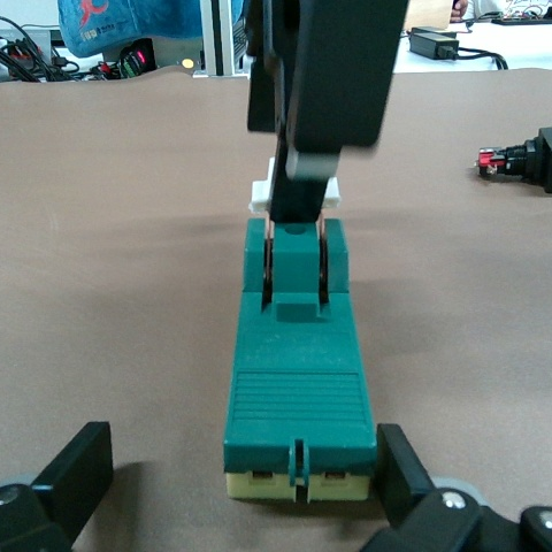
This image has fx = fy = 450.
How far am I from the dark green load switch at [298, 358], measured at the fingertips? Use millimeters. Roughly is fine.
44

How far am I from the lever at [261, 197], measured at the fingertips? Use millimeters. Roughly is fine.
106

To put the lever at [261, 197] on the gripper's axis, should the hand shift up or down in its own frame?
up

